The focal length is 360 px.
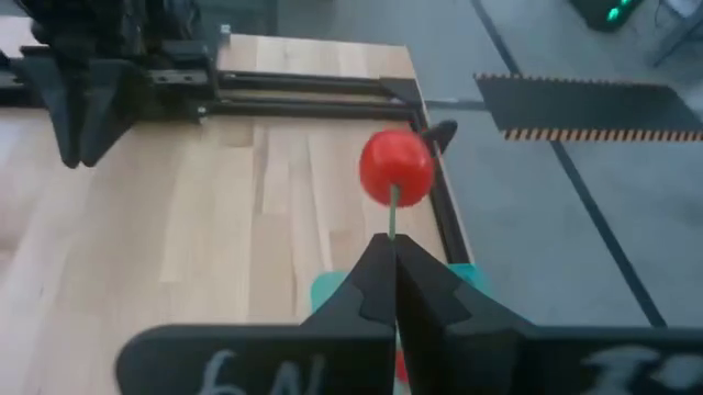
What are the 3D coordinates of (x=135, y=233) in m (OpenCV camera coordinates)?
(-0.245, 0.041, 0.403)

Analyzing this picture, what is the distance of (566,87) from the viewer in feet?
7.033

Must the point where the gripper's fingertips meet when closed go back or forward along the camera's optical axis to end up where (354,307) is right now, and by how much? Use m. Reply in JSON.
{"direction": "back", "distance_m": 0.047}

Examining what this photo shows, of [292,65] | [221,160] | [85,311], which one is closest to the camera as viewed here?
[85,311]

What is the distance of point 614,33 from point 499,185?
1.990 meters

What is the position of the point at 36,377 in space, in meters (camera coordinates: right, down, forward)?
(-0.282, 0.163, 0.318)

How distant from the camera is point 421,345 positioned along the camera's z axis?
0.071 meters

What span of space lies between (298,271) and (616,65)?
9.488ft

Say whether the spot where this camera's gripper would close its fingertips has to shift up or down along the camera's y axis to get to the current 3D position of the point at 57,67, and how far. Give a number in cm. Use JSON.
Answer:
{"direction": "up", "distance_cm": 11.4}

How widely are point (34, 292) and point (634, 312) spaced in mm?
1835

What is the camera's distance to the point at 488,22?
2403 mm

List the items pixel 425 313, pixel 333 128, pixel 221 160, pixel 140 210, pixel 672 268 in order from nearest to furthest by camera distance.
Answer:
pixel 425 313 → pixel 140 210 → pixel 221 160 → pixel 333 128 → pixel 672 268

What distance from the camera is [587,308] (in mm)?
1385

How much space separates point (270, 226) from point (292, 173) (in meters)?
0.084

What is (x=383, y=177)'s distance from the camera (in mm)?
112

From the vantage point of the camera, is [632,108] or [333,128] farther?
[632,108]

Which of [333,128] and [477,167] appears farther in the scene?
[477,167]

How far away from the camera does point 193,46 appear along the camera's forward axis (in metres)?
0.287

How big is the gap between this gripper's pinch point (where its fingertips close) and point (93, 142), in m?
0.252

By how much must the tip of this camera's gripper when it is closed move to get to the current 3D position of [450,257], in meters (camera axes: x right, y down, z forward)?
(0.114, 0.057, 0.337)

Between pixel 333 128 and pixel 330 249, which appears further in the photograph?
pixel 333 128

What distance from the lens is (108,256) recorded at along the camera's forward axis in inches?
15.11

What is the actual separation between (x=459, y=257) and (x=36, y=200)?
0.501 meters

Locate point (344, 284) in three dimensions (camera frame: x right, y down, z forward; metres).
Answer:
(-0.001, 0.018, 0.072)

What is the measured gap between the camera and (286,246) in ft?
1.399

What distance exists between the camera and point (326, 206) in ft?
1.525

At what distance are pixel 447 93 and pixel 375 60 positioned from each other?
141.1 centimetres
